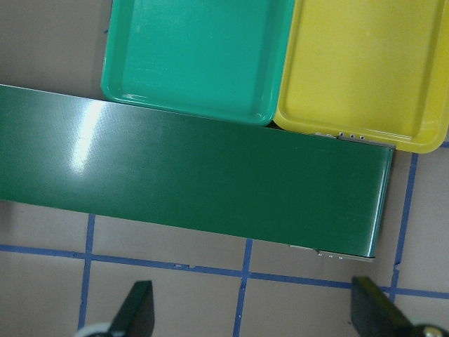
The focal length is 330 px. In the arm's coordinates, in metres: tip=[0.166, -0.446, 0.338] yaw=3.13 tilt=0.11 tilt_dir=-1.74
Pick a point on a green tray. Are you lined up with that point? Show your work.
Green tray: at (200, 57)
Spot straight below the gripper: (232, 211)
Gap right in the picture ≈ -0.041 m
Gap up in the picture ≈ 0.223 m
Picture right, in the arm's axes = (cos(yaw), sin(yaw)) = (cos(3.13), sin(3.13)) = (-1.000, 0.012)
Picture up, in the arm's axes = (-sin(yaw), cos(yaw)) = (-0.012, -1.000)
Move = gap right × picture right + gap up × picture up = -0.041 × (-1.000, 0.012) + 0.223 × (-0.012, -1.000) = (0.038, -0.223) m
Target = tip + move = (0.166, -0.446) + (0.038, -0.223) = (0.204, -0.669) m
Distance to move = √(0.038² + (-0.223)²) = 0.226 m
Lined up (within 0.02 m)? 0.226 ≥ 0.02, so no
